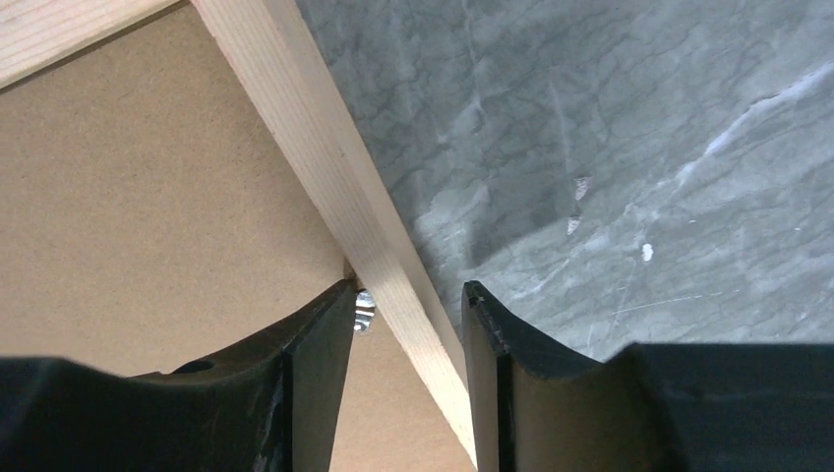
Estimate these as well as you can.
<question>distance from fingertips to the brown rectangular backing board seen at (169, 248)?
Options: 8.4 centimetres | 4.5 centimetres</question>
<answer>8.4 centimetres</answer>
